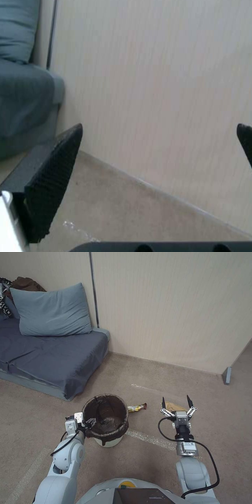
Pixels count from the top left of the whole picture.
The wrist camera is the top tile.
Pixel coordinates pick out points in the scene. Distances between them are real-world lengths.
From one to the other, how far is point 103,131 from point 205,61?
0.62 m

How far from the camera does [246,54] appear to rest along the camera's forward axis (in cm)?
73.0

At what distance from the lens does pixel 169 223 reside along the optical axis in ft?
2.63

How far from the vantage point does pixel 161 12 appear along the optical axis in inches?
32.77

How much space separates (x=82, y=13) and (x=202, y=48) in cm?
64.6

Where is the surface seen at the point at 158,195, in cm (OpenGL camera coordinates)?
(18.3, -29.1, -96.5)

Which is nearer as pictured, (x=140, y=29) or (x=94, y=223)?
(x=94, y=223)

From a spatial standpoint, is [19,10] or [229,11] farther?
[19,10]

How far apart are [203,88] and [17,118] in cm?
84.5

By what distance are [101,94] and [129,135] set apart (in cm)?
23.8

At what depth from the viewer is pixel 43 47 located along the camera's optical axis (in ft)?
3.58

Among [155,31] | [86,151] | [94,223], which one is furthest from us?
[86,151]

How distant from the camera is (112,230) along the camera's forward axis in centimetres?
67.8

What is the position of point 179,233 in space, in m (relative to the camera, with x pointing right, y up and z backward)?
(0.239, -0.359, -0.760)

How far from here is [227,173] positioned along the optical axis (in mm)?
841

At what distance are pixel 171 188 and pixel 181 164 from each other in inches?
4.84

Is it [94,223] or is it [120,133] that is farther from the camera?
[120,133]

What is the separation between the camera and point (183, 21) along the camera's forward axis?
80.4cm

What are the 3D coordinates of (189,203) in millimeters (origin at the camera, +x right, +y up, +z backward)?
(351, -323, -939)

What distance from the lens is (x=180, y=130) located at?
0.89m

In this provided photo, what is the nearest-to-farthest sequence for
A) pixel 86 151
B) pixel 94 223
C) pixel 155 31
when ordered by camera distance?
pixel 94 223, pixel 155 31, pixel 86 151

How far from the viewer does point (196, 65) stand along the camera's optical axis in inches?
32.02

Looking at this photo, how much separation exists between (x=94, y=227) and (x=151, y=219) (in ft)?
0.87
